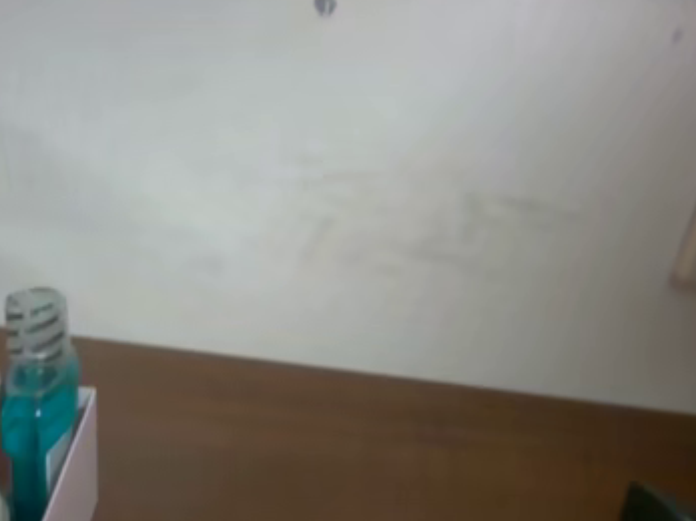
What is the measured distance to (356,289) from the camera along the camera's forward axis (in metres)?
0.633

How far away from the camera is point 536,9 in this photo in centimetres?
55.6

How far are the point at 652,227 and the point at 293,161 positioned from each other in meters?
0.325

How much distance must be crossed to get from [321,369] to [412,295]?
116mm

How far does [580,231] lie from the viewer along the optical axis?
622mm

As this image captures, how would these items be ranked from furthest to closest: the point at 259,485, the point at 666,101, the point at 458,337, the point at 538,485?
the point at 458,337
the point at 666,101
the point at 538,485
the point at 259,485

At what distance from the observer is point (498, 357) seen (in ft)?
2.183

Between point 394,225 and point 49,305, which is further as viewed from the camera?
point 394,225

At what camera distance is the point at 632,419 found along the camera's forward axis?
0.665 meters

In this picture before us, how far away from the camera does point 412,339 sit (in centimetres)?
65.5

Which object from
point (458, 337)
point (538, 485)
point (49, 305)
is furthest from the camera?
point (458, 337)

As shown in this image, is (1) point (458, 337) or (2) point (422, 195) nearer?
(2) point (422, 195)

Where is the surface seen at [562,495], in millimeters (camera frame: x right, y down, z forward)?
(168, 188, 535)

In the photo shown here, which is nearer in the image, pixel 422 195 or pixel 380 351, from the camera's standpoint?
pixel 422 195

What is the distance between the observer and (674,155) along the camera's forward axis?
0.602m

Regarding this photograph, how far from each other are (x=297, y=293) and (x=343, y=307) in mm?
47

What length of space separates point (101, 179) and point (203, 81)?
133mm

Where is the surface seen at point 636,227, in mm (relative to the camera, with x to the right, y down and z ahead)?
(253, -28, 623)

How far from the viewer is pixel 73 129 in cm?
56.8

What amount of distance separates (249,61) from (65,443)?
1.166ft

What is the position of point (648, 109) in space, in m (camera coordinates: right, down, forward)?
(0.246, -0.125, 0.588)

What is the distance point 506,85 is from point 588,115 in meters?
0.075

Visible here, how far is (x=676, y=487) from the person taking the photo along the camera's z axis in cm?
57.3
